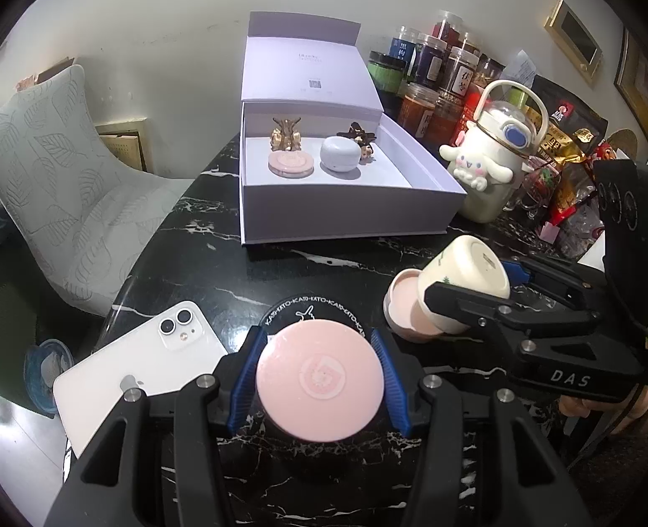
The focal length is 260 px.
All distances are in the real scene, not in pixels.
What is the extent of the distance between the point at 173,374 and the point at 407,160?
35.4 cm

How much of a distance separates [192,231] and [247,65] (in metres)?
0.306

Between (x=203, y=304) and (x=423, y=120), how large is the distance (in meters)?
0.455

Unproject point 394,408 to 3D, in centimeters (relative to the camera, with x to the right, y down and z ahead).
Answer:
(2.5, 5.1, 7.8)

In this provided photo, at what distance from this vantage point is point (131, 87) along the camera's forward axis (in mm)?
479

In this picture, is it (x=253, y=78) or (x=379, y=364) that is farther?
(x=253, y=78)

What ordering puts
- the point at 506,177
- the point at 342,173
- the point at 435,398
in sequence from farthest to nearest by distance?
the point at 342,173 > the point at 506,177 > the point at 435,398

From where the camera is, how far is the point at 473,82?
39.7 cm

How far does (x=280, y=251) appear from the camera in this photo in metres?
0.217

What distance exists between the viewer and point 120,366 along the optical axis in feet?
0.393

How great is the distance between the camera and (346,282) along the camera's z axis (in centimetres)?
20.9

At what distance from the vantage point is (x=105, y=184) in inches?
20.62

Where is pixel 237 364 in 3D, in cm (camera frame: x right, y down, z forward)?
(-3.1, 3.7, 8.5)

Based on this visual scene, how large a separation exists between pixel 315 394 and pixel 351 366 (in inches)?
0.70

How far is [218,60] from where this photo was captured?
1.504 ft

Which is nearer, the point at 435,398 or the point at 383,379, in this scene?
the point at 435,398

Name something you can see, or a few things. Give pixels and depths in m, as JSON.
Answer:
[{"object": "open lilac box", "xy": [340, 211], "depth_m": 0.213}, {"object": "pink compact", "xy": [291, 162], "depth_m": 0.285}, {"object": "black marble tabletop", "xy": [311, 266], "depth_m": 0.213}, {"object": "white character bottle", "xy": [493, 161], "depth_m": 0.230}, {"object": "white phone", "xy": [131, 371], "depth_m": 0.121}, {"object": "pink round lid", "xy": [320, 382], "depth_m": 0.087}]

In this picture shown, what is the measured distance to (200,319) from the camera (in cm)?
15.6
